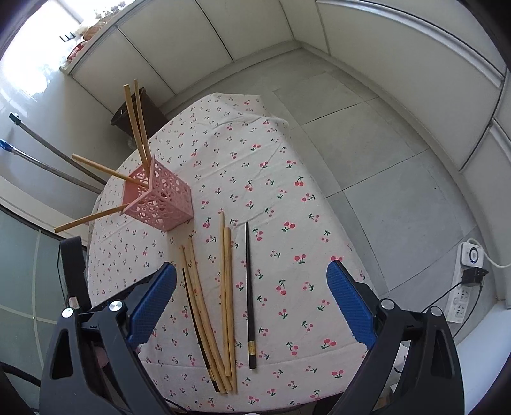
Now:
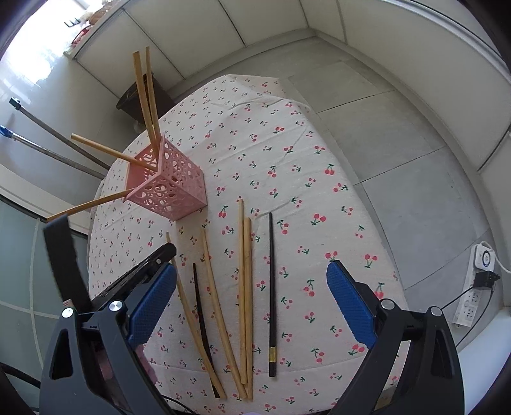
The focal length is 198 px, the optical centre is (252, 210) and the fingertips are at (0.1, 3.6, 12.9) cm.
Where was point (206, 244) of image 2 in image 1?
[193, 251]
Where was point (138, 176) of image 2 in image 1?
[132, 192]
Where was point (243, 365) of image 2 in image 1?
[227, 359]
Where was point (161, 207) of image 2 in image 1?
[153, 220]
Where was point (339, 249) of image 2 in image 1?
[307, 252]
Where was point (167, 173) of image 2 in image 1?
[157, 190]
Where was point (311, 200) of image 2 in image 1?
[283, 210]
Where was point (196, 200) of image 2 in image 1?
[184, 213]
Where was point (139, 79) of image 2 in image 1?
[129, 106]
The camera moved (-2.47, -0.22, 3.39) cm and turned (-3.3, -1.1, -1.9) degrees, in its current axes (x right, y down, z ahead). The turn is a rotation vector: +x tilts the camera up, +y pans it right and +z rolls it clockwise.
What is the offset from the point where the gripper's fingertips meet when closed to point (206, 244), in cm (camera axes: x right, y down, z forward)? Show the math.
In image 1: (193, 251)
Lens distortion: small
Without the rotation = (193, 251) rotated by (3.3, 1.1, 1.9) degrees = (197, 237)
Disparity in x = 197 − 206 = -9 px, too small to triangulate
Depth ≈ 26.2 cm
Right of the camera ≈ -6.2 cm
Down from the camera ≈ 4.6 cm
From the fingertips = (right, down, depth) − fingertips = (-6.2, 4.6, 26.2) − (0.1, 3.6, 12.9) = (-6.3, 1.0, 13.3) cm
Between the fingers? no
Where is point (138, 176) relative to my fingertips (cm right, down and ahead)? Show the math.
In image 1: (132, 192)
Lens distortion: too large to triangulate
Depth ≈ 25.1 cm
Right of the camera ≈ -16.7 cm
Down from the camera ≈ -5.0 cm
From the fingertips = (right, down, depth) − fingertips = (-16.7, -5.0, 25.1) − (0.1, 3.6, 12.9) = (-16.8, -8.6, 12.2) cm
Between the fingers? no
